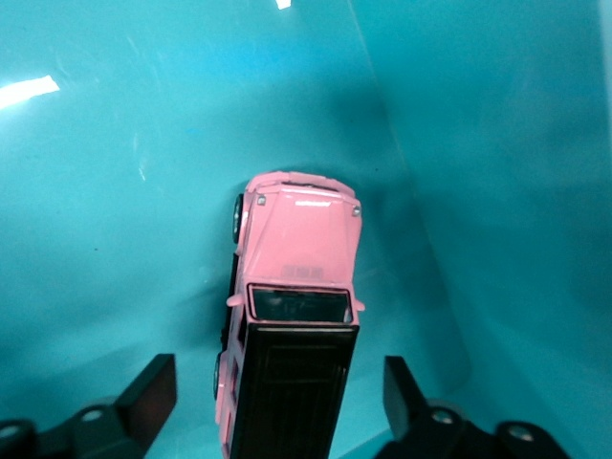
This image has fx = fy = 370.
**Question:** between the spot at (x=293, y=440) and the spot at (x=564, y=81) which is further from camera
**Answer:** the spot at (x=293, y=440)

**Question:** How far off is the spot at (x=491, y=345) from whoever took this picture?
**Answer:** roughly 19.2 cm

**Question:** From this vantage point, how far off is the spot at (x=386, y=15)?
**Answer:** roughly 14.0 cm

**Question:** i need the depth for the spot at (x=518, y=17)
**Answer:** roughly 9.3 cm

**Question:** I'd like the distance from the camera to the spot at (x=170, y=187).
**Answer:** roughly 16.1 cm

**Question:** The spot at (x=431, y=77) closer than 29 cm to the lens? True or false?
**Answer:** true

